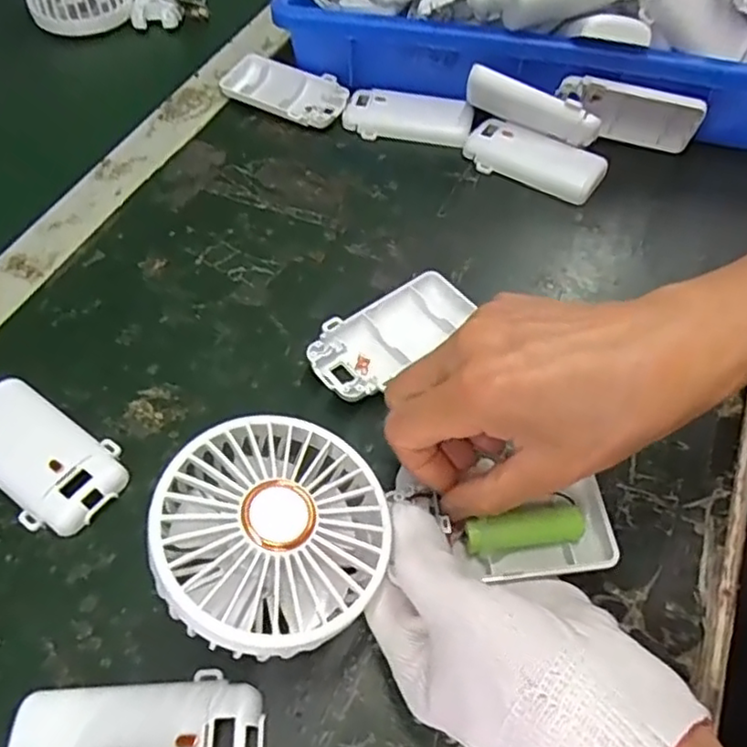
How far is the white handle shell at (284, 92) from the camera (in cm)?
49.1
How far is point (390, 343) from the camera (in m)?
0.351
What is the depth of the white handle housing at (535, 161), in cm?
44.1
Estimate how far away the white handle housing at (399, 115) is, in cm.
47.3
